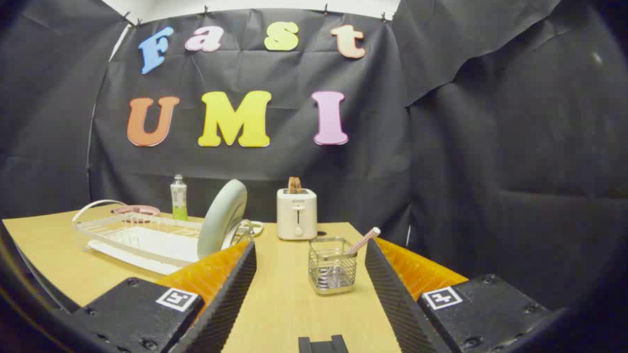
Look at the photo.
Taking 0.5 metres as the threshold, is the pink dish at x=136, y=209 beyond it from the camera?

Yes.

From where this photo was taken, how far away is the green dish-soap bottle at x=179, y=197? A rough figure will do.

0.70 metres.

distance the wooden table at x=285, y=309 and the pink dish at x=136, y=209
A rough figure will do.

0.88 metres.

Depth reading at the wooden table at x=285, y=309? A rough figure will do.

0.28 metres.

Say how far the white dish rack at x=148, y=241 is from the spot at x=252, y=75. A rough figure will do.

0.96 metres.

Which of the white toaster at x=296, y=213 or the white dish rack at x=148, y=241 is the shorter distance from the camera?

The white dish rack.

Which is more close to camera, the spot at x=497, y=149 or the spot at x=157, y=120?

The spot at x=497, y=149.

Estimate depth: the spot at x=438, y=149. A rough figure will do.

0.83 metres.

